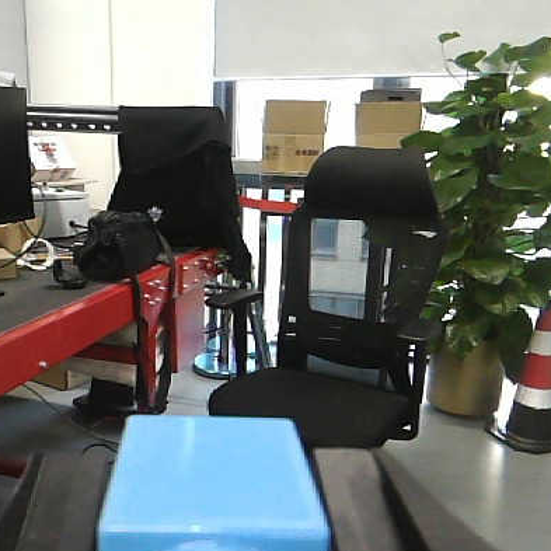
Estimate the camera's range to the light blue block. Close to 0.08 m.
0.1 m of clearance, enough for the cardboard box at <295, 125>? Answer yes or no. No.
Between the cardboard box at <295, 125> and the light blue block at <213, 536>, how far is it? Roughly 2.84 m in a straight line.
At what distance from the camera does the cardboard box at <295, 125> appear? 2.79 m, roughly.
